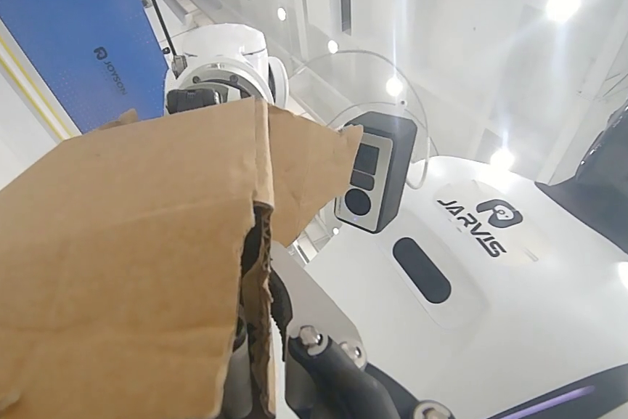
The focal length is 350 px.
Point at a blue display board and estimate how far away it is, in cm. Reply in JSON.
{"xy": [80, 24], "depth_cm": 229.3}
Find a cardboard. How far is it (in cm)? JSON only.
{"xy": [80, 303], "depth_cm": 7.0}
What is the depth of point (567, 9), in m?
3.025
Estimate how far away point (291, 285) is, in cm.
10.7
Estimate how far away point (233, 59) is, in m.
0.247
